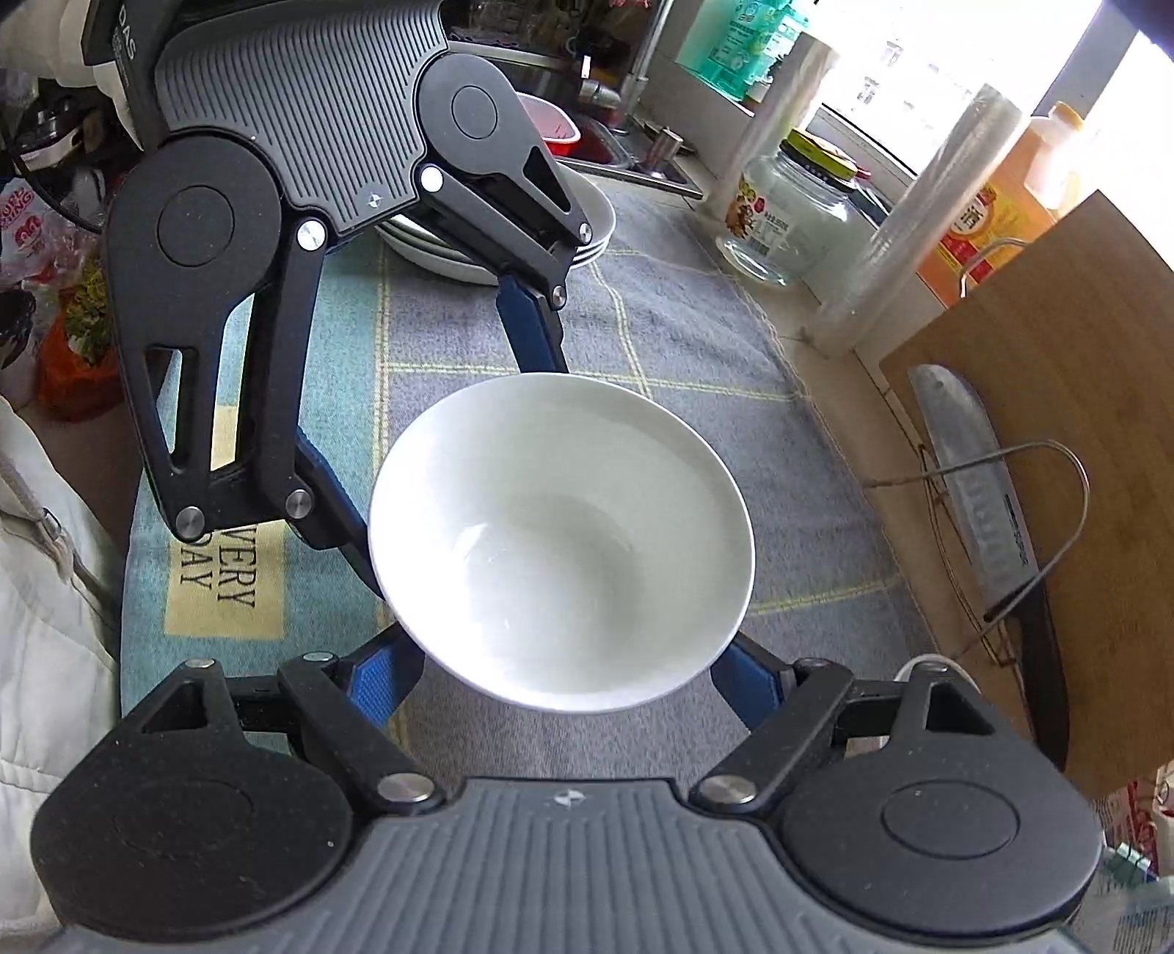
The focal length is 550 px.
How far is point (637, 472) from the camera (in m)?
0.171
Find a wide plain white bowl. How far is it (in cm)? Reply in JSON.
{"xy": [564, 544], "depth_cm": 17.0}
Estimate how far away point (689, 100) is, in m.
0.637
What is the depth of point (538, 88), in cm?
82.6
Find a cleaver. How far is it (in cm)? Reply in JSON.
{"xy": [984, 505], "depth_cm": 27.4}
